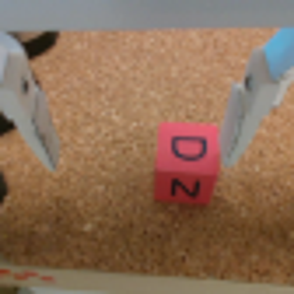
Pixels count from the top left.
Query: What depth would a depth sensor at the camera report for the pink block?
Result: Approximately 19.8 cm.
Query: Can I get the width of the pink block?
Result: Approximately 3.4 cm.
